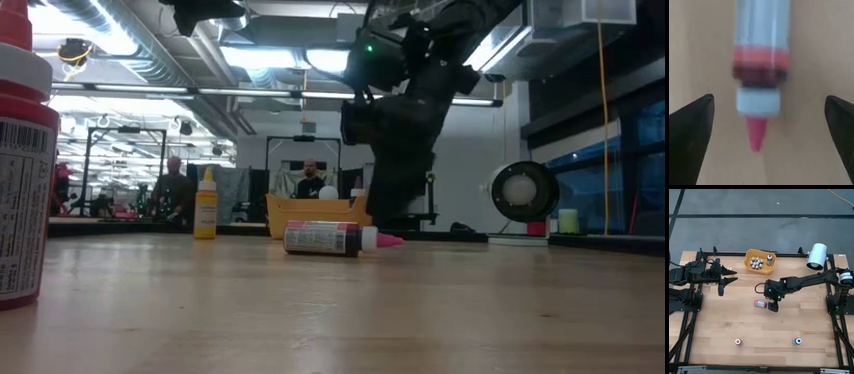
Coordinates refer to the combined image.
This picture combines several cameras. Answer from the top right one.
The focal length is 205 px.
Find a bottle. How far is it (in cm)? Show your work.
Location: (762, 42)
Edges: (733, 54), (789, 57)
Apparent size = sqrt((789 - 733)^2 + (57 - 54)^2) = 56 px
Real size: about 3.2 cm
Depth = focal length * real size / apparent size = 205 * 3.2 / 56 = 11.7 cm
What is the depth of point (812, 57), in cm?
13.5
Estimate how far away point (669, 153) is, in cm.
6.2
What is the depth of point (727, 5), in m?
0.154
